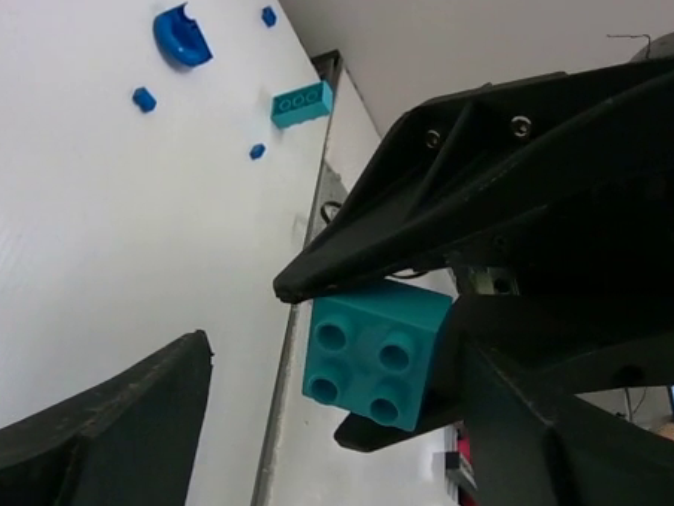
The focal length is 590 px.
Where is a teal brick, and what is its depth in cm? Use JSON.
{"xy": [372, 341], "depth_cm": 14.2}
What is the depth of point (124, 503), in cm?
9.5
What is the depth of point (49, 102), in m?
0.355
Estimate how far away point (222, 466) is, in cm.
44.9
